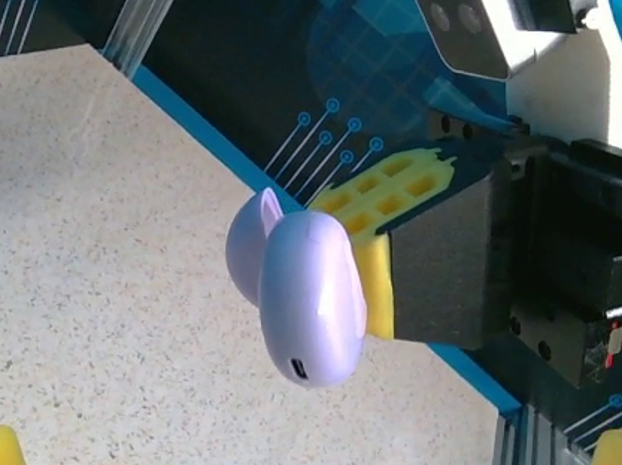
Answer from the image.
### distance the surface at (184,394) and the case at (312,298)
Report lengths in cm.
Looks like 36.7cm.

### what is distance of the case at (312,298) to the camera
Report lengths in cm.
About 13.7cm.

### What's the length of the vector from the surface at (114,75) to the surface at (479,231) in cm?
approx 65.8cm

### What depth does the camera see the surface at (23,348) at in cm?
Maybe 41.3cm.

